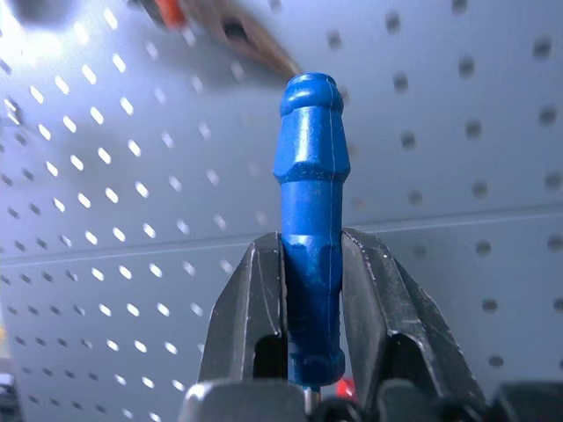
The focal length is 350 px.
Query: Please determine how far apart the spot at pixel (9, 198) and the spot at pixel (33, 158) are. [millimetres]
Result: 40
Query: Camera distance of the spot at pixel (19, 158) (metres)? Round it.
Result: 0.23
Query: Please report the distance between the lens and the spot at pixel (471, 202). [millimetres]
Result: 164
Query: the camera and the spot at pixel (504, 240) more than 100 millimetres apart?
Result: yes
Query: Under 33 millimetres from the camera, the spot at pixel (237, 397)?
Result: no
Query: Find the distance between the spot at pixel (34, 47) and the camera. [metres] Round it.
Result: 0.21
